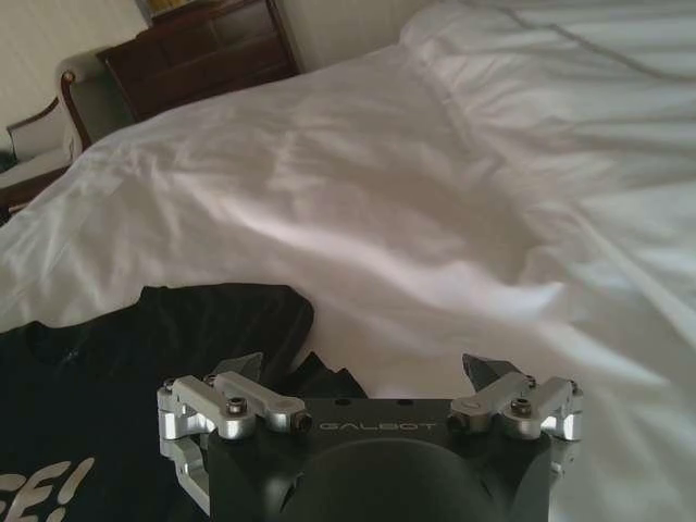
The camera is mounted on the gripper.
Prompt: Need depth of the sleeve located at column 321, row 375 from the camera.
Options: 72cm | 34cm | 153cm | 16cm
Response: 34cm

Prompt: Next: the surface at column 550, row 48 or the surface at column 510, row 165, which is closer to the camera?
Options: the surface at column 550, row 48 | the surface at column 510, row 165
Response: the surface at column 510, row 165

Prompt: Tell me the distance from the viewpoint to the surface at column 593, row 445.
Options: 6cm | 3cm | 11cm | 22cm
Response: 22cm

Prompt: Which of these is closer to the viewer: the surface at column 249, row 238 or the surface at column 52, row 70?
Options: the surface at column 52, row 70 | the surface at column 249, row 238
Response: the surface at column 249, row 238

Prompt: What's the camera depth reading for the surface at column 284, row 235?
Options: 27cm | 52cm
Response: 52cm

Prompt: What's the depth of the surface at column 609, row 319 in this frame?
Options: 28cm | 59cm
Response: 28cm

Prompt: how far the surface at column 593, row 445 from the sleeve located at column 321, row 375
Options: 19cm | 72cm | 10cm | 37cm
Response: 19cm

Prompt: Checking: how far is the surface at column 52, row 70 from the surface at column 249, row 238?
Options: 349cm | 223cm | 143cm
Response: 349cm

